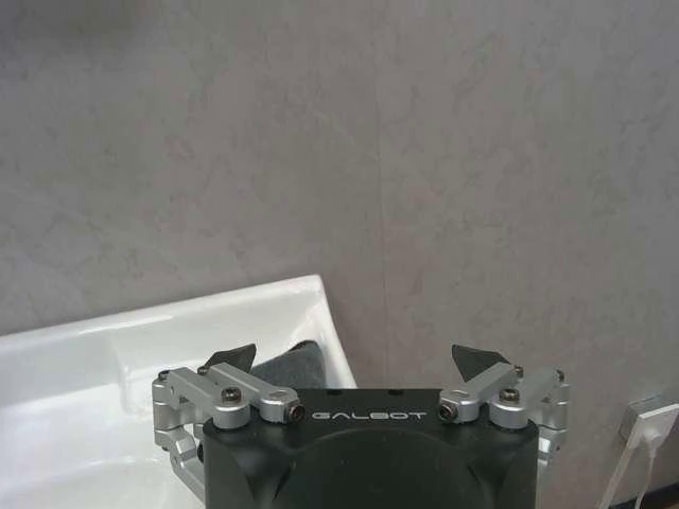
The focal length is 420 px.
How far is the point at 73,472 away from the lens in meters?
0.353

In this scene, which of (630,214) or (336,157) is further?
(630,214)

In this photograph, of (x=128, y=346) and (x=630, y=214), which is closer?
(x=128, y=346)

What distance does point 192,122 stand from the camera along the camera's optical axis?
36.4 cm

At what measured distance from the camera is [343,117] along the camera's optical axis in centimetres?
39.5

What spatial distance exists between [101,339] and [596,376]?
738mm

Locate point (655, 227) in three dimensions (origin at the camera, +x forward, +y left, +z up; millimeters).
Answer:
(564, -442, 41)

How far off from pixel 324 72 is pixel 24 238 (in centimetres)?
31.0

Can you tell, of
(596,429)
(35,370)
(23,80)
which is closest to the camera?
(23,80)

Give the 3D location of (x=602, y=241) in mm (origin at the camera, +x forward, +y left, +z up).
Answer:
(553, -360, 21)

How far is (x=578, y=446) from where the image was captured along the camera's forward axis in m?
0.774

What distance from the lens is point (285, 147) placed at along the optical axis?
39.5 cm

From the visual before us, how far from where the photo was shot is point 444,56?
39.3 centimetres

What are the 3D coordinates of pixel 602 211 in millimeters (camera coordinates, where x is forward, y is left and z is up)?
(529, -345, 59)

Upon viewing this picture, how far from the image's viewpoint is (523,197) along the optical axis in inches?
19.28

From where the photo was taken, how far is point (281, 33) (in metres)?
0.350

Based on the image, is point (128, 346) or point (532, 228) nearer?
point (128, 346)

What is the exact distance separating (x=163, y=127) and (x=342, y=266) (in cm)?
22.9

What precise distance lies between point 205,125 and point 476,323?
0.423 metres

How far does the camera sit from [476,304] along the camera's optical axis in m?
0.549

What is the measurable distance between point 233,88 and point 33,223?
0.217 m

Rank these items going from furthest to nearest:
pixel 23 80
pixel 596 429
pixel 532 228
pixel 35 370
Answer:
pixel 596 429, pixel 532 228, pixel 35 370, pixel 23 80

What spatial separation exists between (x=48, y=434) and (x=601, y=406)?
827mm
